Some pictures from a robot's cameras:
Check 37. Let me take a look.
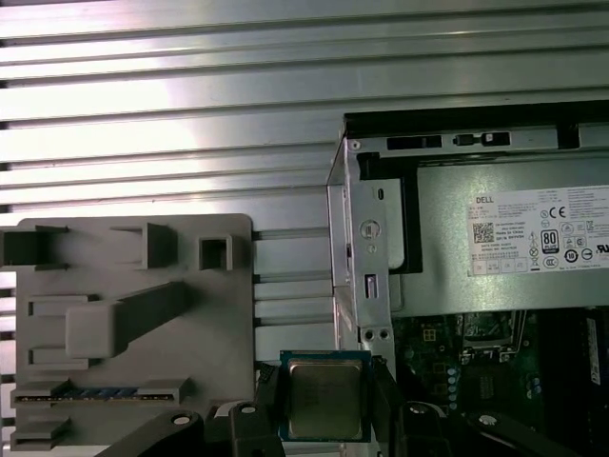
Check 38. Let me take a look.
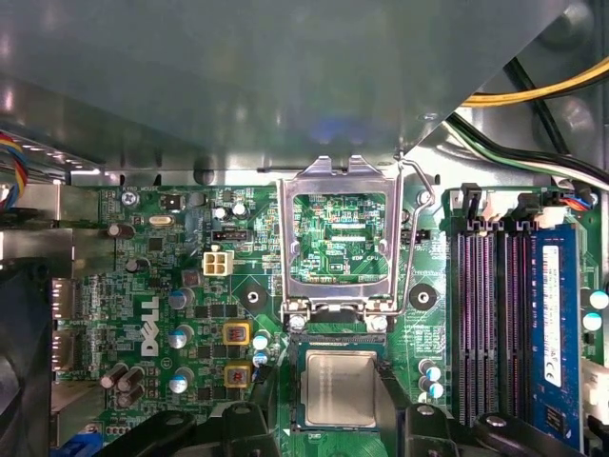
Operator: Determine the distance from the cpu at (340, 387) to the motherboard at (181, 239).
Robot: approximately 9.5 cm
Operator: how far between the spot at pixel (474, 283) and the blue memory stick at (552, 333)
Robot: approximately 3.4 cm
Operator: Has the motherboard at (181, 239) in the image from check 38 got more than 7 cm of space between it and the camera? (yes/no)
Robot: yes
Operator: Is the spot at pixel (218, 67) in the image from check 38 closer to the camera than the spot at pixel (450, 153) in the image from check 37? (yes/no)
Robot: yes
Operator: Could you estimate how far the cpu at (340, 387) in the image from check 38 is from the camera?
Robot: approximately 16.0 cm
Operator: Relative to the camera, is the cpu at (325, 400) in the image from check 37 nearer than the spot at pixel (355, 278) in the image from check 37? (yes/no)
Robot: yes
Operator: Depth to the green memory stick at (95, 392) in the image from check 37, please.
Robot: approximately 32.9 cm
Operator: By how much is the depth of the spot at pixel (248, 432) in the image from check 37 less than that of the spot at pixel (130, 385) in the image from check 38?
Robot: 6.4 cm
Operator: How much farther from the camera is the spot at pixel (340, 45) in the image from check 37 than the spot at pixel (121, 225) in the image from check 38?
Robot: 19.3 cm
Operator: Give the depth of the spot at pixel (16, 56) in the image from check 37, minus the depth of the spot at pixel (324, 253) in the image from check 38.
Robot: 19.1 cm
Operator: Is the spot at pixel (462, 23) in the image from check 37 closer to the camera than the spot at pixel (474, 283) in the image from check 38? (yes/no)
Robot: no
